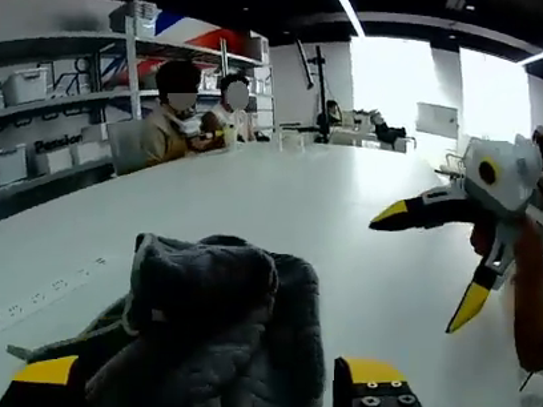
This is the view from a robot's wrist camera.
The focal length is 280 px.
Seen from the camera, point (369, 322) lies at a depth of 27.6 centimeters.
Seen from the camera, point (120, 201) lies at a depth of 70.0 centimeters.
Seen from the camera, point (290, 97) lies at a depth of 542.4 centimeters.
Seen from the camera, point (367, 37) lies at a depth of 465.4 centimeters.
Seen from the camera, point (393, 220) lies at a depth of 29.3 centimeters.
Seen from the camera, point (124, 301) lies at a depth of 27.8 centimeters.
